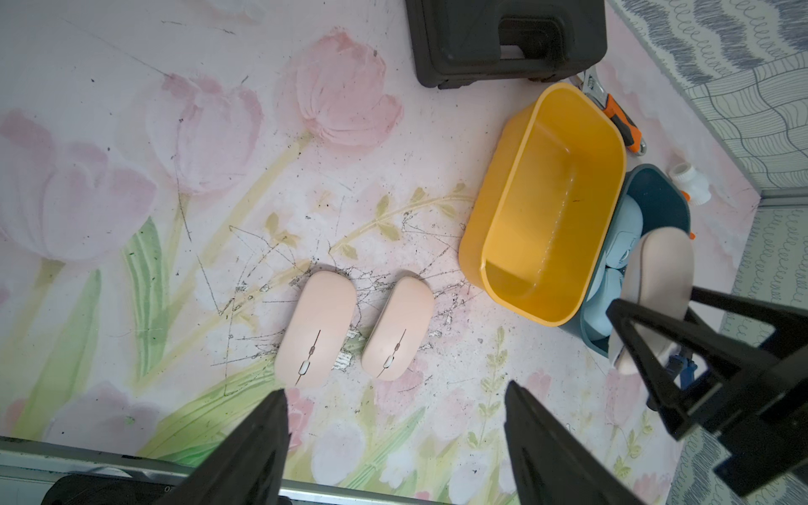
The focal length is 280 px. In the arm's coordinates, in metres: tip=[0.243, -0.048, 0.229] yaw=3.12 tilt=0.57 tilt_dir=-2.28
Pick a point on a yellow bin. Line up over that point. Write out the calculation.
Yellow bin: pixel (531, 243)
Going straight down, the gripper lands at: (323, 293)
Error right in the image ≈ 0.281 m
Error up in the image ≈ 0.042 m
Image right, in the arm's axes = (cos(yaw), sin(yaw)) = (cos(3.12), sin(3.12)) = (-1.000, 0.022)
Image up, in the arm's axes = (-sin(yaw), cos(yaw)) = (-0.022, -1.000)
Move = error right × image right + error up × image up = 0.281 × (-1.000, 0.022) + 0.042 × (-0.022, -1.000) = (-0.282, -0.036) m
New position = tip + move = (0.243, -0.048) + (-0.282, -0.036) = (-0.039, -0.084) m
Distance to move = √((-0.282)² + (-0.036)²) = 0.284 m
Lined up before the move (within 0.02 m)? 0.284 ≥ 0.02, so no
